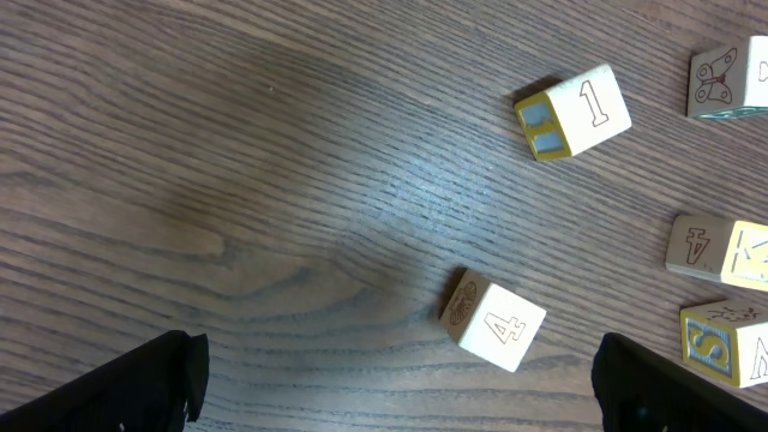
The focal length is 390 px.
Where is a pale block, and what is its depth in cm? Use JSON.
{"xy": [492, 319], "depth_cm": 16.2}
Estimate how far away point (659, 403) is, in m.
0.067
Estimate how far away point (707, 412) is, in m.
0.060
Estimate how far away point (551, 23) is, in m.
0.188
